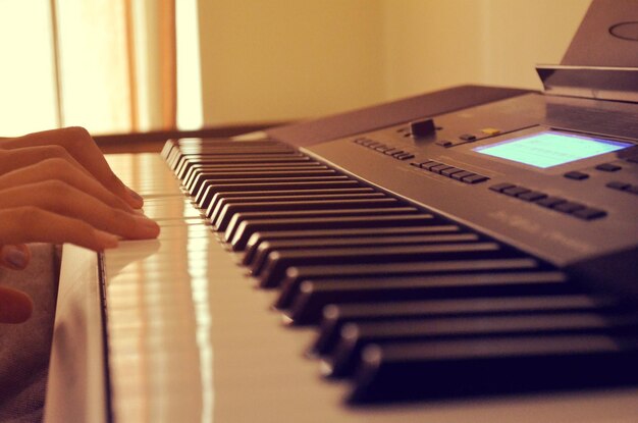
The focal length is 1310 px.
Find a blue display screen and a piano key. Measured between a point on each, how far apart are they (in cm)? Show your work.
Blue display screen: pixel (549, 149), depth ≈ 60.7 cm
Piano key: pixel (445, 310), depth ≈ 40.7 cm
Offset across the image ≈ 9.0 cm
Depth offset = 60.7 - 40.7 = 20.0 cm
Total distance = √(offset across the image² + depth offset²) = √(9.0² + 20.0²) = 21.9 cm
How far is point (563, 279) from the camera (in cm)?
42.8
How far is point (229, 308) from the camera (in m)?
0.457
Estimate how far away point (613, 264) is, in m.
0.426
